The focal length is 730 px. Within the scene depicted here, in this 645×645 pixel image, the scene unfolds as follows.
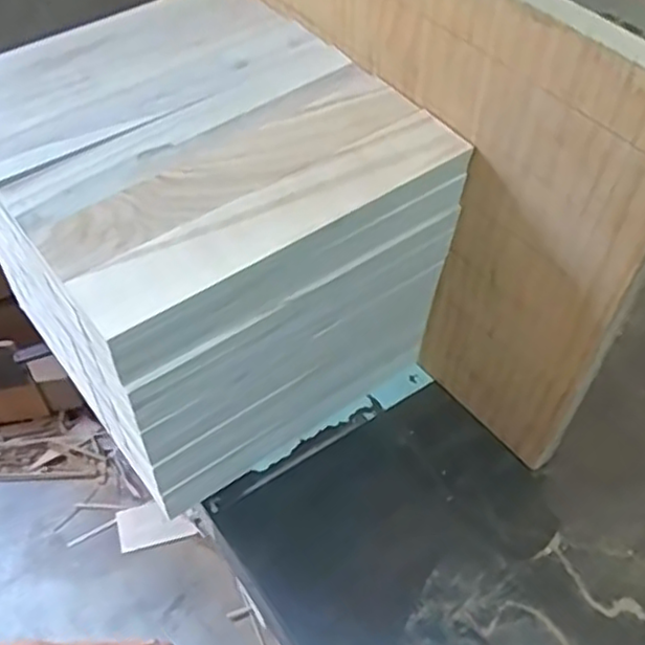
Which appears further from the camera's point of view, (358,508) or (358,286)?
(358,508)

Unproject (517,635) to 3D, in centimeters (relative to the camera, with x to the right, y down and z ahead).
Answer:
(16.6, 26.6, 60.2)

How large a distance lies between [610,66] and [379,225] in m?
0.18

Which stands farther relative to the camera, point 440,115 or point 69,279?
point 440,115

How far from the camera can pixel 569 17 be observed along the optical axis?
0.45 metres

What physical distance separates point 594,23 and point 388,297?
271mm

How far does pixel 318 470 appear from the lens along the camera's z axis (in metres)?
0.71

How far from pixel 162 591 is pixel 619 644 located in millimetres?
1163

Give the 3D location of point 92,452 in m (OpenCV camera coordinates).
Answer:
(-0.565, 0.321, 1.757)

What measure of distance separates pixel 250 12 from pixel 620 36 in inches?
14.79

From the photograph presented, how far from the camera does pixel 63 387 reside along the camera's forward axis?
1771mm

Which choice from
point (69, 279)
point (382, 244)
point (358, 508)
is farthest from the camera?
point (358, 508)

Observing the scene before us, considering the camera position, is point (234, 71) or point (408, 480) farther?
point (408, 480)

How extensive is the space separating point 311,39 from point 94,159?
23.2 centimetres

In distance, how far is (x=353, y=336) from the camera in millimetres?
649

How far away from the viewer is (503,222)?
57.2 cm

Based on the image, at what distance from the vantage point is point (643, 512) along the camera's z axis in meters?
0.68

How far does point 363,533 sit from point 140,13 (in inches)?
21.04

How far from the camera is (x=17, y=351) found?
5.095ft

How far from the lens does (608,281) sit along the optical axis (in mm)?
509

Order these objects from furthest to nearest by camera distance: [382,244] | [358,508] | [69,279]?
[358,508] → [382,244] → [69,279]

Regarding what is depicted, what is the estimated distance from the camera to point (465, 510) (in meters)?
0.68

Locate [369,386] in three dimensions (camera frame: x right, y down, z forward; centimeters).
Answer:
(4.8, 6.7, 74.3)
